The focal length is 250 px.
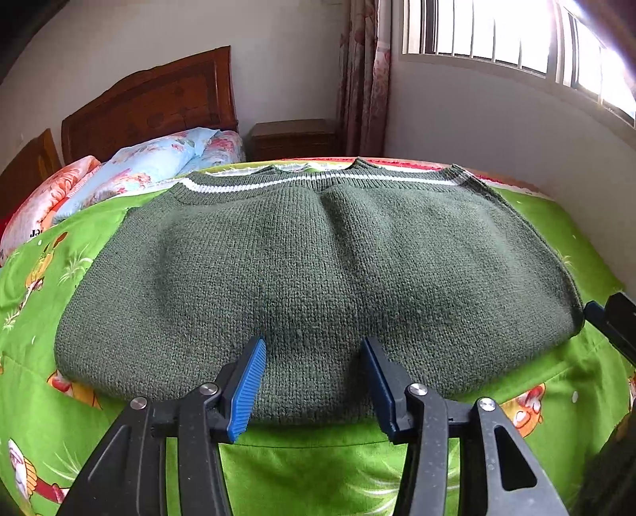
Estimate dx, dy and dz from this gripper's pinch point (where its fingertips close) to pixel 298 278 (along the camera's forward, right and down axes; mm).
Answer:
(7, -8, -34)

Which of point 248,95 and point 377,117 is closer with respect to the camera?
point 377,117

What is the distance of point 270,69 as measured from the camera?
1112mm

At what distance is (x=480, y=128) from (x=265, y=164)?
684mm

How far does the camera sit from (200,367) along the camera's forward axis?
0.11 meters

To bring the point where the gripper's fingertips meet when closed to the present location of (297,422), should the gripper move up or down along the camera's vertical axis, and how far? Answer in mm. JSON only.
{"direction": "down", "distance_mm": 34}

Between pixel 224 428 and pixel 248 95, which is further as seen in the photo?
pixel 248 95

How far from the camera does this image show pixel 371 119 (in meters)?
1.05

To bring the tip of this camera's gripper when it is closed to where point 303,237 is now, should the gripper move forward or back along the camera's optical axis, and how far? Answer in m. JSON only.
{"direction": "forward", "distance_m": 0.028}

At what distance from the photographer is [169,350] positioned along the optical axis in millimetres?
115

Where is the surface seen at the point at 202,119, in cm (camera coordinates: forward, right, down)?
(119.0, -70.3, -100.2)

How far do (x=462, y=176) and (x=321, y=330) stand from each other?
264 millimetres

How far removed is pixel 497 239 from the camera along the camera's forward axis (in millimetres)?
163

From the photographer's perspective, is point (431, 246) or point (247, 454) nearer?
point (247, 454)

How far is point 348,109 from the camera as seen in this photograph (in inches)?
44.43

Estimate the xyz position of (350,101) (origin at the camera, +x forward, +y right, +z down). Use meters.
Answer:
(1.083, 0.206, -0.981)

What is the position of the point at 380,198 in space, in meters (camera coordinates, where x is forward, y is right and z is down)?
(0.196, 0.058, -0.068)

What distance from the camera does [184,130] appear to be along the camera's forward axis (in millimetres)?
1190

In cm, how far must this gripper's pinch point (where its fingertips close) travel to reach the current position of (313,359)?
1.7

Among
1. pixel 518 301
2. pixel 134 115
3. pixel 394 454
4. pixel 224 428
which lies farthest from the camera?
pixel 134 115

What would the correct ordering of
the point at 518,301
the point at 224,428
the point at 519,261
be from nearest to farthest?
the point at 224,428 → the point at 518,301 → the point at 519,261

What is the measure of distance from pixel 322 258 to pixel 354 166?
0.17 meters

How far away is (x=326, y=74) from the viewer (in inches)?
45.96

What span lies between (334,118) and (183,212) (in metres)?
1.60

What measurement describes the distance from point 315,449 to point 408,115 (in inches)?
48.94

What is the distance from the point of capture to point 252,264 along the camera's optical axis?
14.7 centimetres

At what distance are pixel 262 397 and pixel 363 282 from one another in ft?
0.26
